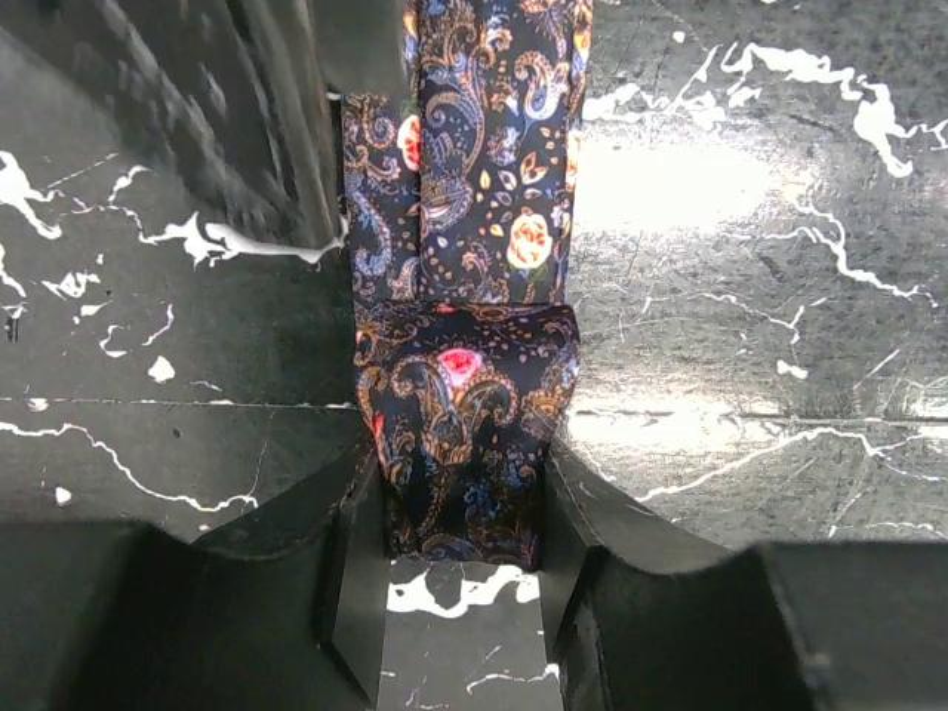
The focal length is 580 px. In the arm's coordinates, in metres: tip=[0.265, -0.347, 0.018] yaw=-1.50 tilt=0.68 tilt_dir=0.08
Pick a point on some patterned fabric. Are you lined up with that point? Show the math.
Patterned fabric: pixel (462, 171)
Where the gripper would land if it went straight down: (468, 435)
Gap right in the image ≈ -0.002 m
Gap up in the image ≈ 0.063 m
Image right, in the arm's axes = (cos(yaw), sin(yaw)) = (cos(-1.50), sin(-1.50)) = (0.071, -0.997)
Image up, in the arm's axes = (-sin(yaw), cos(yaw)) = (0.997, 0.071)
Move = gap right · image right + gap up · image up = -0.002 · (0.071, -0.997) + 0.063 · (0.997, 0.071) = (0.063, 0.006) m
Goal = tip + move = (0.265, -0.347) + (0.063, 0.006) = (0.328, -0.341) m
Distance to move = √(0.063² + 0.006²) = 0.063 m
Lined up (within 0.02 m)? 0.063 ≥ 0.02, so no
